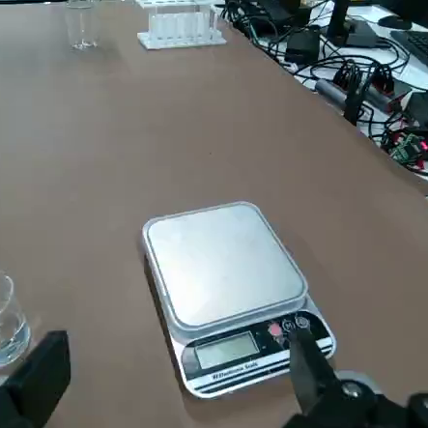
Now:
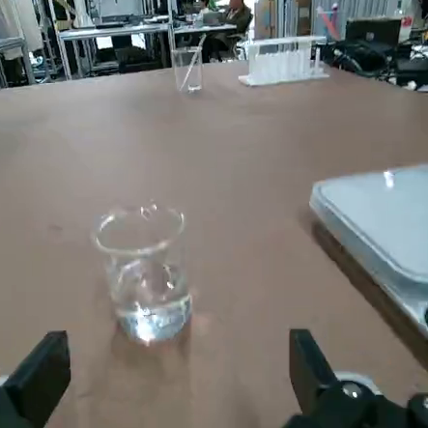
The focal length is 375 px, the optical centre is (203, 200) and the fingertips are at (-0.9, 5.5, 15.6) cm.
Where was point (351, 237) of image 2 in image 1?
[156, 281]
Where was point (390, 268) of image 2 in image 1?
[170, 314]
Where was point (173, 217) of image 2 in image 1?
[6, 283]
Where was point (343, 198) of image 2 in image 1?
[162, 241]
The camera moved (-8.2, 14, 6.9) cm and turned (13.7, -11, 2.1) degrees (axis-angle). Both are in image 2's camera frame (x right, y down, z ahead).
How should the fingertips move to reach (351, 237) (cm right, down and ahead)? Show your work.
In image 1: (156, 281)
Lens distortion: small
With the camera's turn undone = (156, 281) rotated by (-13.7, 11, -2.1) degrees = (233, 382)
Disparity in y = 382 - 237 = 145 px
Pixels from centre = 382 - 200 = 182 px
Depth = (focal length * move down - pixels from centre * move ahead) / disparity = (375 * 14 - 182 * 6.9) / 145 = (5250 - 1255.8) / 145 = 3994.2 / 145 = 27.5 cm
Right of the camera = (x - centre x) * depth / focal length = (351 - 203) * 27.5 / 375 = 10.9 cm
Down from the camera = (y - centre y) * depth / focal length = (237 - 200) * 27.5 / 375 = 2.7 cm
Offset = (right, down, depth) - fingertips = (10.9, 2.7, 27.5) - (-0.9, 5.5, 15.6) = (11.8, -2.8, 11.9) cm
Between the fingers? no
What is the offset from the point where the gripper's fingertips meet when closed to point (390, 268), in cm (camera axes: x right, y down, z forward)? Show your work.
In image 1: (170, 314)
Lens distortion: small
With the camera's turn undone = (170, 314) rotated by (-13.7, 11, -2.1) degrees = (249, 422)
Disparity in y = 422 - 268 = 154 px
Pixels from centre = 422 - 200 = 222 px
Depth = (focal length * move down - pixels from centre * move ahead) / disparity = (375 * 14 - 222 * 6.9) / 154 = (5250 - 1531.8) / 154 = 3718.2 / 154 = 24.1 cm
Right of the camera = (x - centre x) * depth / focal length = (390 - 203) * 24.1 / 375 = 12.0 cm
Down from the camera = (y - centre y) * depth / focal length = (268 - 200) * 24.1 / 375 = 4.4 cm
Offset = (right, down, depth) - fingertips = (12.0, 4.4, 24.1) - (-0.9, 5.5, 15.6) = (12.9, -1.1, 8.5) cm
Between the fingers? no
